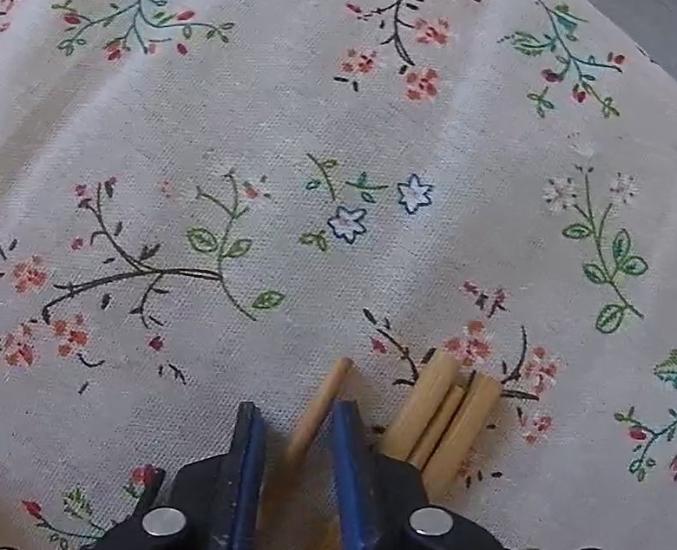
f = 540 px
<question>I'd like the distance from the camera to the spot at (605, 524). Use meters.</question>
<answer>0.121 m</answer>
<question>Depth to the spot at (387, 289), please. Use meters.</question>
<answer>0.129 m</answer>
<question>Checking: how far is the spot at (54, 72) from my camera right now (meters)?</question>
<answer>0.133 m</answer>
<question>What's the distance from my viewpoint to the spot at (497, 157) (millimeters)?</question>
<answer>135 mm</answer>
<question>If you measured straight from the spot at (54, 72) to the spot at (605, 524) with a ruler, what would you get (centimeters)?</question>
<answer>20.1 cm</answer>
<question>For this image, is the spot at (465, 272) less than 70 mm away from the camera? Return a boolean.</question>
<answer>false</answer>
